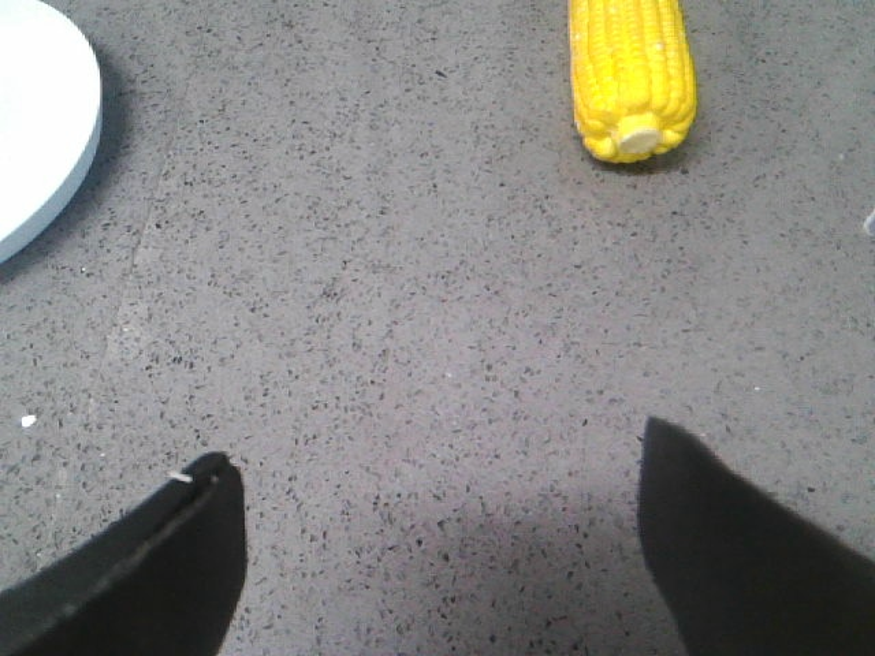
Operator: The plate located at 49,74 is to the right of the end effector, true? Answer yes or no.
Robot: No.
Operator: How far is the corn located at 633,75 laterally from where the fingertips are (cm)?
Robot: It comes to 7.7 cm to the right.
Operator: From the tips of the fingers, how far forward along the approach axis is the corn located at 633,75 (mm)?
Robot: 194 mm forward.
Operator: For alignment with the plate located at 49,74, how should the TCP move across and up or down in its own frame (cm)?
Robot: It's 19.0 cm to the left and 6.3 cm up in the gripper's frame.
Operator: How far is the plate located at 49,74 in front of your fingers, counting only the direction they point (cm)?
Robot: Around 24.8 cm forward.
